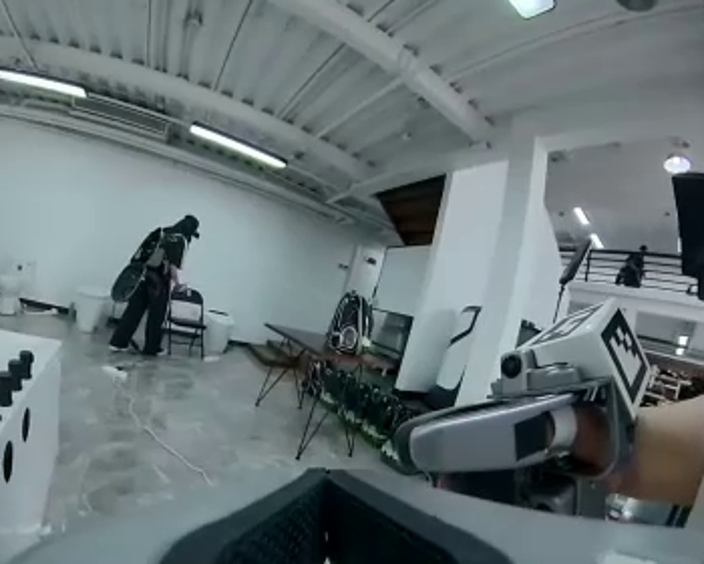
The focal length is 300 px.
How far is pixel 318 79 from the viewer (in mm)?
2451

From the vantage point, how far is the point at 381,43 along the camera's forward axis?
1.800 m

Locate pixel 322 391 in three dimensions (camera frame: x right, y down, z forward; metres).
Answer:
(-0.295, 1.149, 3.028)

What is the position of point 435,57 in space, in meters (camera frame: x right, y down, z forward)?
(0.609, -1.586, 1.917)

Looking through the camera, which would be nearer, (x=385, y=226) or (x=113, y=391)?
(x=113, y=391)

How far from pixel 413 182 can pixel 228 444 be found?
3.228 metres

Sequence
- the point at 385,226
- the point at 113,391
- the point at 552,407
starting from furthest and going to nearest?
the point at 385,226 > the point at 113,391 > the point at 552,407

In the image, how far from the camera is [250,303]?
4.645 meters

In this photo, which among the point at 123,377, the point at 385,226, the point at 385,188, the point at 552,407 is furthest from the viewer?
the point at 385,226

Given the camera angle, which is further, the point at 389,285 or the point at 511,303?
the point at 389,285

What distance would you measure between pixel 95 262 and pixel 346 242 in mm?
4087

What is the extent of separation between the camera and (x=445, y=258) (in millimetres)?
2964

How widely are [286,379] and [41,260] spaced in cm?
371.7

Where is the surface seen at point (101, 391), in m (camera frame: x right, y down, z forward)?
(-1.807, 0.758, 1.671)

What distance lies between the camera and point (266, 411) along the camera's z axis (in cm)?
237.4

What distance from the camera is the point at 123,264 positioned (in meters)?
3.541

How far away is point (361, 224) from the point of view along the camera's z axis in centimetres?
554.1

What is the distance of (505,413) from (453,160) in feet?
9.953

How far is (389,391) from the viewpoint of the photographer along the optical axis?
271.8cm

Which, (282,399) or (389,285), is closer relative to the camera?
(282,399)

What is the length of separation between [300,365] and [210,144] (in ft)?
11.522

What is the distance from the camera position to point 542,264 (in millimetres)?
4020

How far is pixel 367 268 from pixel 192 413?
435.0cm
